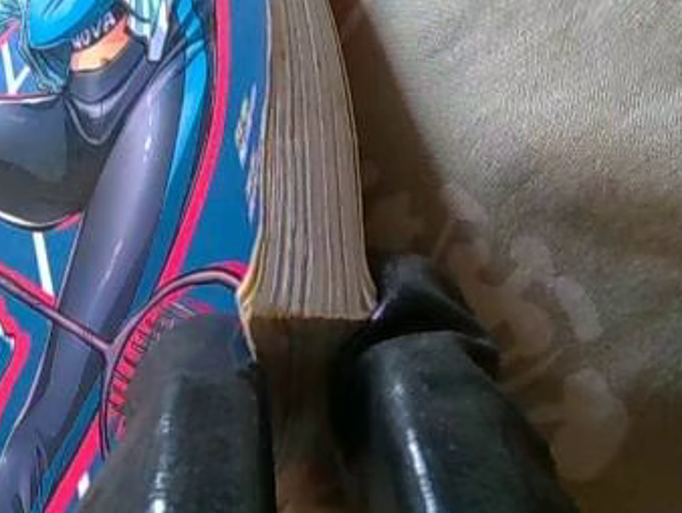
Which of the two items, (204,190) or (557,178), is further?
(204,190)

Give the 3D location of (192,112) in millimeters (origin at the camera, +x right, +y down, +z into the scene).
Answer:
(-26, -25, 140)

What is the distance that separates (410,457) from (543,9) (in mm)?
69

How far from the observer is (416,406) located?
0.078 m

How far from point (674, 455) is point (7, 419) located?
4.76 inches

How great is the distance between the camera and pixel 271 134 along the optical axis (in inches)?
4.81

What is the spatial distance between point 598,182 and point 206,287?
0.059 metres

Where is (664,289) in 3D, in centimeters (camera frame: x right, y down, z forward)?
(3.9, 0.4, 10.0)

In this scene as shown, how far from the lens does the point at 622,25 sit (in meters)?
0.106

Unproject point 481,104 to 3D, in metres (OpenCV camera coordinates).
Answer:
(0.019, -0.021, 0.115)

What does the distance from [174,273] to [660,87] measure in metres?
0.076

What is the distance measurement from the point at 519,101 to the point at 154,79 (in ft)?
0.236

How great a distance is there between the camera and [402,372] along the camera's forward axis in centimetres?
8.5

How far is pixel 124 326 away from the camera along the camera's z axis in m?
0.137

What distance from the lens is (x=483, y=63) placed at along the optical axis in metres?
0.116

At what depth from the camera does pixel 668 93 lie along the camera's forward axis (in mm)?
101

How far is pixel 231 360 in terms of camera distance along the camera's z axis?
81mm

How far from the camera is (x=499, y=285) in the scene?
4.26 inches

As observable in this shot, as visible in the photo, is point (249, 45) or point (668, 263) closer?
point (668, 263)

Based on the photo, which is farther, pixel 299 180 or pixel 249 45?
pixel 249 45
